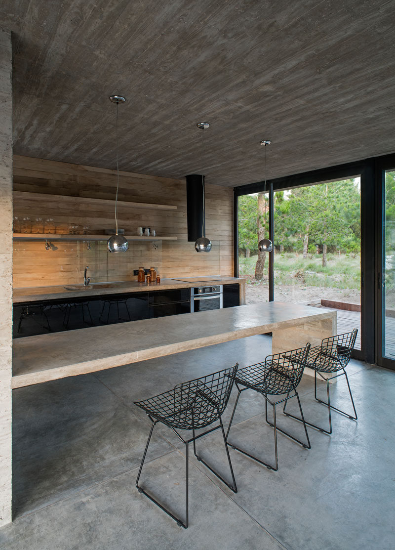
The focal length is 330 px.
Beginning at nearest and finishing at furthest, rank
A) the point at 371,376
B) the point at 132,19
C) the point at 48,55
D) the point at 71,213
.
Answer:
1. the point at 132,19
2. the point at 48,55
3. the point at 371,376
4. the point at 71,213

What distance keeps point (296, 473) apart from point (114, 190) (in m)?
4.27

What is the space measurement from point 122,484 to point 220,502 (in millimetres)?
639

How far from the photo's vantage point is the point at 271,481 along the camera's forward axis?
2.17m

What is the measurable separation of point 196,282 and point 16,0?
13.0ft

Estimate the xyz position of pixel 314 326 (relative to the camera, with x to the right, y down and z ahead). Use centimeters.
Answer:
(136, 59, 386)

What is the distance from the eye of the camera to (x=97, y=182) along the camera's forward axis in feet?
15.9

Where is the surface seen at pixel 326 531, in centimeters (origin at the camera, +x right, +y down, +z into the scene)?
(68, 136, 177)

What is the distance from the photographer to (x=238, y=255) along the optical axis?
6414 millimetres

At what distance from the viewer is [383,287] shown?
418 cm

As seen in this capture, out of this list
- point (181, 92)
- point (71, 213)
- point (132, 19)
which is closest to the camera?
point (132, 19)

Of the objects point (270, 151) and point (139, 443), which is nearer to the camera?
point (139, 443)

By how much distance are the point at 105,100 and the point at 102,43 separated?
0.73 metres

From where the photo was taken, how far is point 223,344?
521 cm

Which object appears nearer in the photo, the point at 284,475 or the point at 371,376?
the point at 284,475

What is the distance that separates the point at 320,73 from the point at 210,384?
2.89 metres

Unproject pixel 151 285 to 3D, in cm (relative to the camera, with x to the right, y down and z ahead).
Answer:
(-66, 15, 482)

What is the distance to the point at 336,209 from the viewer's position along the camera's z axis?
187 inches

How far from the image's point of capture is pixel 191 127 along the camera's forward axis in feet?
10.5

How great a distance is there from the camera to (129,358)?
7.00 feet

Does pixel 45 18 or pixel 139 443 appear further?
pixel 139 443

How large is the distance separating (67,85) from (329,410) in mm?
3205

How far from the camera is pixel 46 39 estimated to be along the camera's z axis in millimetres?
1888
